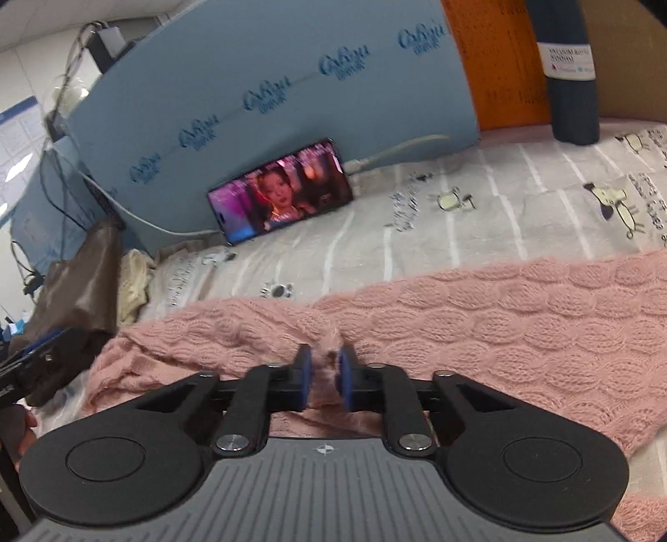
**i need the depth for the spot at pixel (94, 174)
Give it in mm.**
305 mm

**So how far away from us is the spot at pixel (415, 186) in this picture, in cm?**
28.2 cm

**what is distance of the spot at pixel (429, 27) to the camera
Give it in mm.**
225 mm

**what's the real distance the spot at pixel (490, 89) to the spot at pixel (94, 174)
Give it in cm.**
50.6 cm

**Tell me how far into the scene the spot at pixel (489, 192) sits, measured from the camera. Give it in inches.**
8.9 in

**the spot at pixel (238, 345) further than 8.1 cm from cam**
Yes

